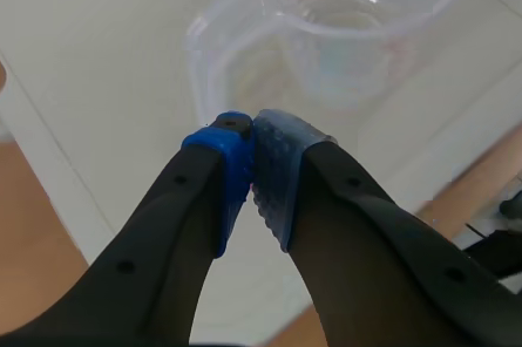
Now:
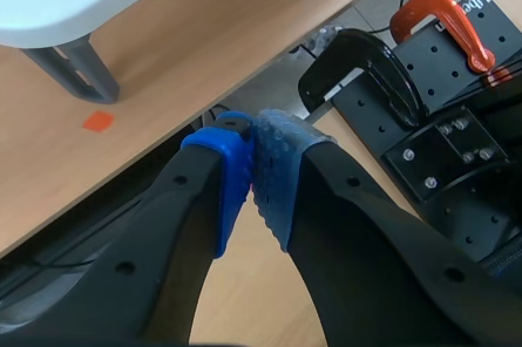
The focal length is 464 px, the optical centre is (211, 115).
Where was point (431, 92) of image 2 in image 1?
out of view
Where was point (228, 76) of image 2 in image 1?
hidden
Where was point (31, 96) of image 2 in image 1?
hidden
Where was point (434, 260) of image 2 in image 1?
on the gripper
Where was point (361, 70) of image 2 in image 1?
out of view
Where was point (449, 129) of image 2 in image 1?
out of view
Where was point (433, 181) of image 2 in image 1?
out of view
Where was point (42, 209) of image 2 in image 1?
out of view
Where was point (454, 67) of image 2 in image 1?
out of view
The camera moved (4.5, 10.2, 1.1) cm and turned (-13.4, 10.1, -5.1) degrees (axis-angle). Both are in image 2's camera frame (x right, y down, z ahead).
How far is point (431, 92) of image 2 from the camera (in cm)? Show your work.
Same point in image 1: out of view, so can't triangulate
Estimated depth ≈ 42.9 cm
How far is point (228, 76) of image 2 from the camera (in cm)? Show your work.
Same point in image 1: hidden, so can't triangulate
Estimated depth ≈ 45.3 cm
